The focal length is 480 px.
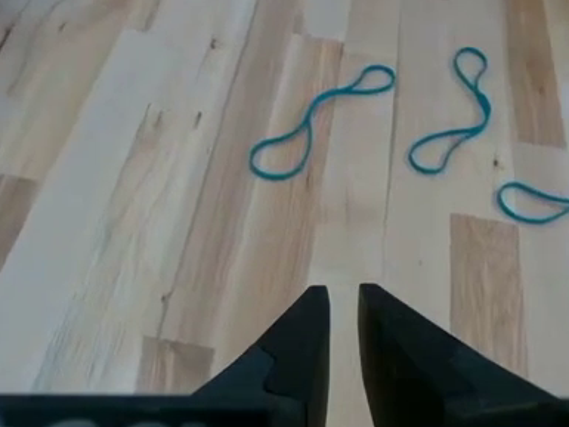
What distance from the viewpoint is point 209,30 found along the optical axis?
391 millimetres

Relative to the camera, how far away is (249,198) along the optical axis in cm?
31.3

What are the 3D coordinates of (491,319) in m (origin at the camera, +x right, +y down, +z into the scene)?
(0.124, 0.064, 0.279)

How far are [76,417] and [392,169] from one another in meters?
0.313

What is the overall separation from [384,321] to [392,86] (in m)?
0.318

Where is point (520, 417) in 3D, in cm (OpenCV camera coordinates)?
(2.1, 1.8, 4.1)

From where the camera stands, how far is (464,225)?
0.312 meters

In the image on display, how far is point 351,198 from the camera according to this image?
0.317 meters

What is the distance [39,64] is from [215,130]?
14.4cm

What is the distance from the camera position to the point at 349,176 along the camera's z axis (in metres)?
0.326

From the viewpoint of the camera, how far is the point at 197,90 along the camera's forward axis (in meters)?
0.357

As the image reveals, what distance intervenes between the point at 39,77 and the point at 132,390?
0.239 m

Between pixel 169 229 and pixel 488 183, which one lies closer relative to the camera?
pixel 169 229

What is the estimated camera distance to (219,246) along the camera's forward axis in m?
0.295

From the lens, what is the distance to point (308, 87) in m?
0.365

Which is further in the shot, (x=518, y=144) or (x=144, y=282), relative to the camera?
(x=518, y=144)

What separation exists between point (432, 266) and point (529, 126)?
0.500ft

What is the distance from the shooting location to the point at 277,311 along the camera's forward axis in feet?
0.906

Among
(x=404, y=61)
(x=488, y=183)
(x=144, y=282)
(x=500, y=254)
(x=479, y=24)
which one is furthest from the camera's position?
(x=479, y=24)

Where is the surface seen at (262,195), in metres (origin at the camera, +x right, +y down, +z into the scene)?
(-0.014, -0.011, 0.315)

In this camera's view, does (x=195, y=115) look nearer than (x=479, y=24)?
Yes

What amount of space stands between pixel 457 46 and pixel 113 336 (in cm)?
34.5

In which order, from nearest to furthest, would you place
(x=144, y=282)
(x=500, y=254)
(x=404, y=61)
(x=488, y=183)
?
(x=144, y=282)
(x=500, y=254)
(x=488, y=183)
(x=404, y=61)
